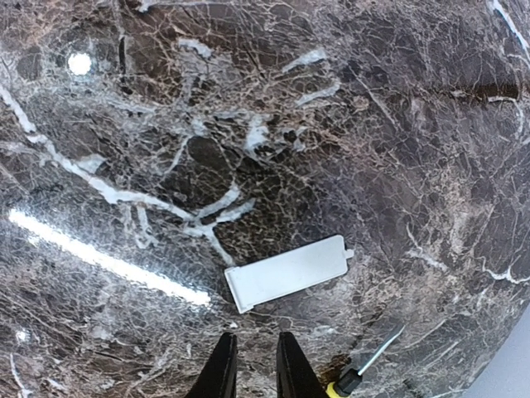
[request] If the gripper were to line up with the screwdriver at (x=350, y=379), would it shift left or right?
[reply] right
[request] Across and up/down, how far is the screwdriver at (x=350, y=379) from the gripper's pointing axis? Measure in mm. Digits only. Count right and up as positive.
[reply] [63, -91]
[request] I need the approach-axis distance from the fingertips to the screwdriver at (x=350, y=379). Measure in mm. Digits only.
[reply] 29
